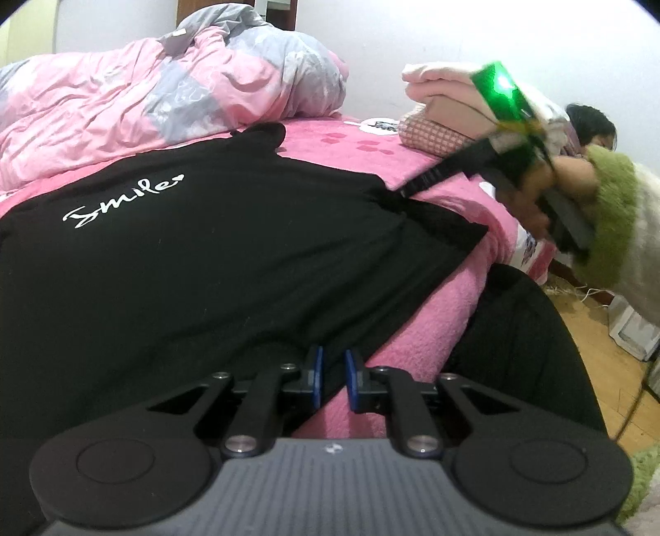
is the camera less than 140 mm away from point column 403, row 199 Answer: Nope
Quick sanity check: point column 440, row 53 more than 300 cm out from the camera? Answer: Nope
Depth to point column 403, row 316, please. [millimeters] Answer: 185
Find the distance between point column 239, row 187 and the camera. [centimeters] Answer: 30.8
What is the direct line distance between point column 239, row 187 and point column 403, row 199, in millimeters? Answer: 172
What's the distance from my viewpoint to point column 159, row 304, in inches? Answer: 6.2
